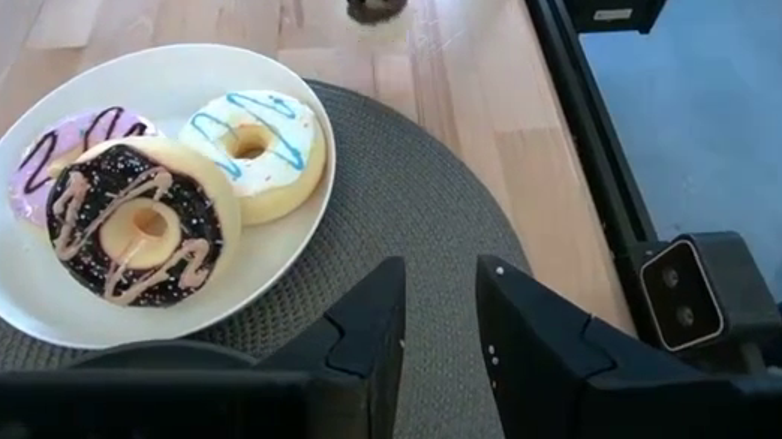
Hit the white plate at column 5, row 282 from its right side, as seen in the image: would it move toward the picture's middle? no
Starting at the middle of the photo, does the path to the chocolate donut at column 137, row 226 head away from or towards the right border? away from
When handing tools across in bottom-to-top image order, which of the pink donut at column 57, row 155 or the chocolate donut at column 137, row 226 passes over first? the chocolate donut
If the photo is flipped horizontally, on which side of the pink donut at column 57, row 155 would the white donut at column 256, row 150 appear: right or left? left
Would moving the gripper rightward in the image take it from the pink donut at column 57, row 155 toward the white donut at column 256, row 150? yes
